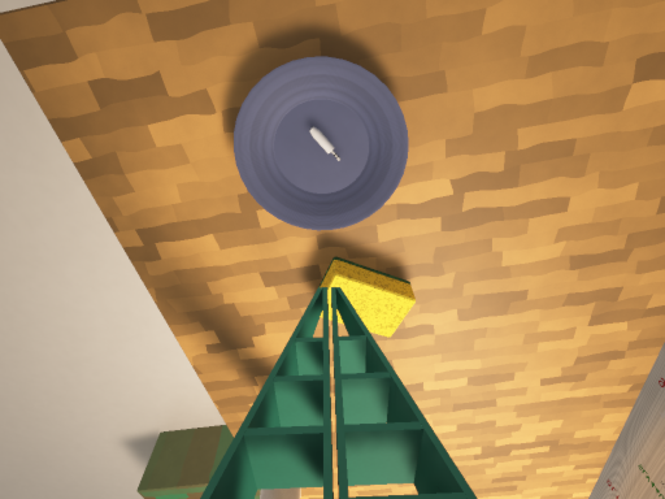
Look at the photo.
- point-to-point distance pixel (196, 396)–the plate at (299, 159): 209.8 centimetres
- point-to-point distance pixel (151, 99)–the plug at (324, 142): 17.7 centimetres
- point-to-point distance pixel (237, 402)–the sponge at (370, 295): 35.1 centimetres
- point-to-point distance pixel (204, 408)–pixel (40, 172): 152.8 centimetres
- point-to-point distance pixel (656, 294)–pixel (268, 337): 56.1 centimetres
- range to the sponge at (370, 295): 44.6 centimetres
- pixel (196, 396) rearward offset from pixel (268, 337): 154.9 centimetres
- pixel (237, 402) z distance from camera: 62.6 centimetres
